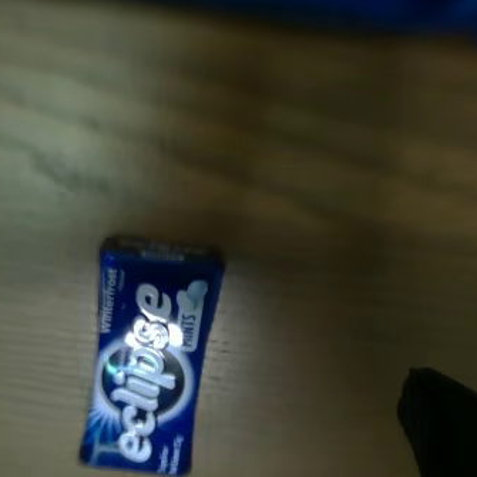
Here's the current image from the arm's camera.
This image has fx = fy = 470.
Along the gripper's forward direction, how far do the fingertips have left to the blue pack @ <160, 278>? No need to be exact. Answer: roughly 4 cm
